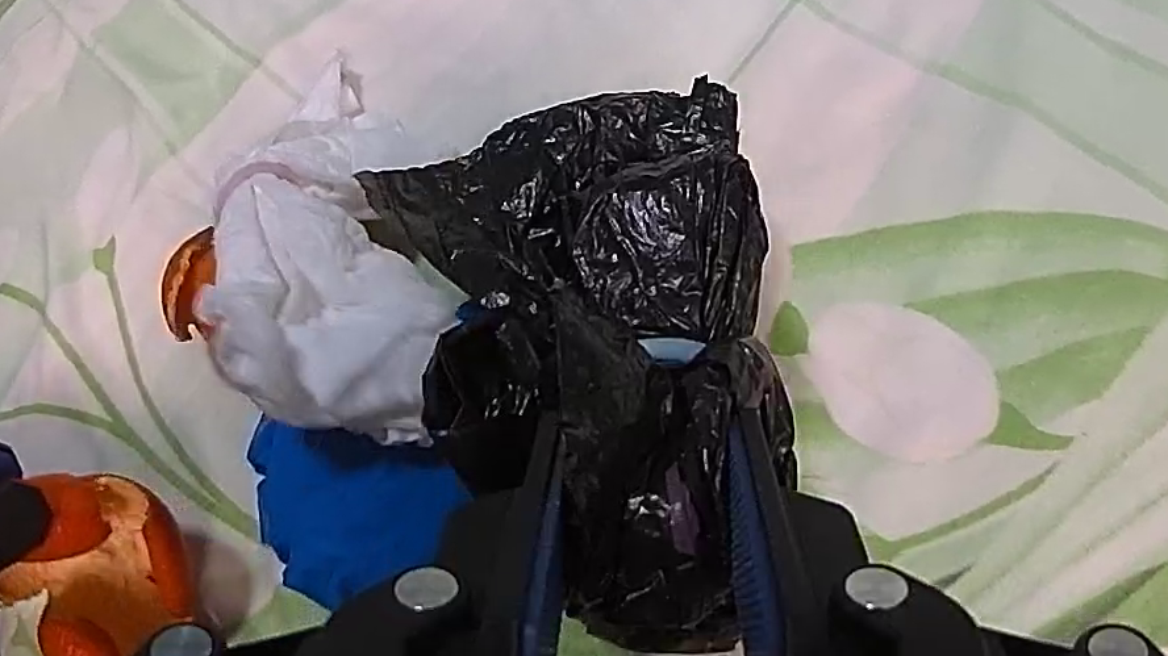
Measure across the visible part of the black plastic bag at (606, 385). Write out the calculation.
Actual size ≈ 5.8 cm
Opposite edges: (431, 430), (760, 347)
Size in the image = √((760 - 431)² + (430 - 347)²) = 339 px
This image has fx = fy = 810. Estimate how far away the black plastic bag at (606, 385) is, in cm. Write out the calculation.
Depth = focal length × actual size / size in the image = 810 × 5.8 / 339 = 13.9 cm
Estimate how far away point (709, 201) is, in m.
0.15
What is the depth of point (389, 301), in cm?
16.6
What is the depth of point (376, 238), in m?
0.18
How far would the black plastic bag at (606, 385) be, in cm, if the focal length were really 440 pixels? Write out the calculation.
Depth = focal length × actual size / size in the image = 440 × 5.8 / 339 = 7.5 cm
